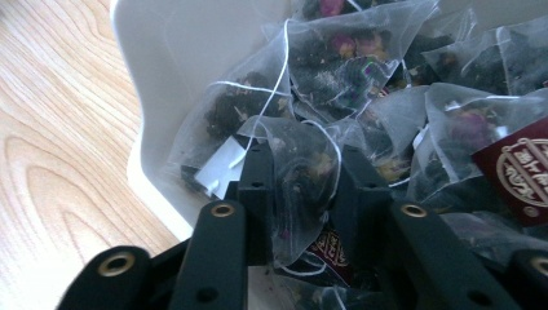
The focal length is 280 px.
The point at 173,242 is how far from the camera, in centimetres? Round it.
The camera is 15 cm from the point at 173,242.
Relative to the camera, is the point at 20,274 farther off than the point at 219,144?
Yep
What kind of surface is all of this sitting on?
A light wood-grain surface
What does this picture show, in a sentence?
A black gripper has its fingers around a mesh tea bag in a white container filled with similar bags.
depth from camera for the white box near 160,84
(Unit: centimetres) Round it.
I'd estimate 10 cm.
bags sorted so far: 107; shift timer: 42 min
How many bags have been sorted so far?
107 bags
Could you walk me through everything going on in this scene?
A black gripper is reaching into a white container full of sheer mesh tea bags, with one bag between its fingers. The bags hold dark leaves with some pinkish bits, and they have white strings and dark red tags. The container rests on a light wood-grain surface.
